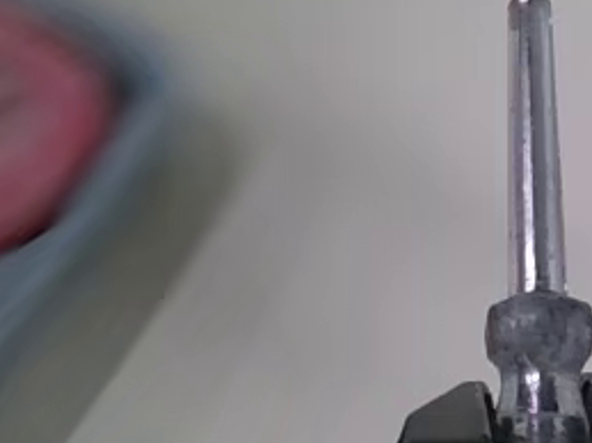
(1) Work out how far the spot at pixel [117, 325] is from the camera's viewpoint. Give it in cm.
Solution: approximately 18.7 centimeters
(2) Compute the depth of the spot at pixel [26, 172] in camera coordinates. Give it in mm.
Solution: approximately 183 millimeters
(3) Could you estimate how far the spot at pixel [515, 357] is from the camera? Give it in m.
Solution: approximately 0.098 meters
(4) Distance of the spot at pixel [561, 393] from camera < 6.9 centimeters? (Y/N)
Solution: N
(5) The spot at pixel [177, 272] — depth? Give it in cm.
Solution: approximately 19.2 centimeters
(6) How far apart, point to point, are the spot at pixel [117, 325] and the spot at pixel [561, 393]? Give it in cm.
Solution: approximately 11.3 centimeters
